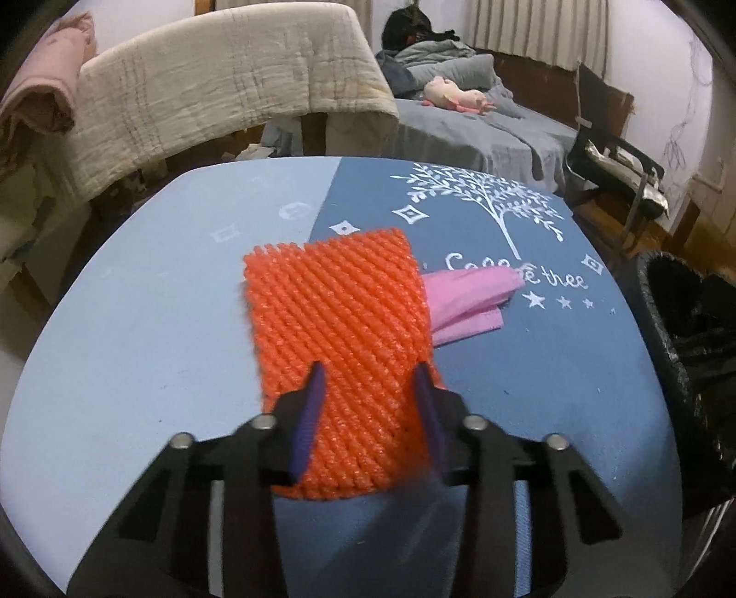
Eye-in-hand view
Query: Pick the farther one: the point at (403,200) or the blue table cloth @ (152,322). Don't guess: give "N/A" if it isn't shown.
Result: The point at (403,200)
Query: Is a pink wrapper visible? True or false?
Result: True
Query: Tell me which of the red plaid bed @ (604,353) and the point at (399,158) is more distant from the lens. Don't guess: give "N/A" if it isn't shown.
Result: N/A
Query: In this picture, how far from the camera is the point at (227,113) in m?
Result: 0.39 meters
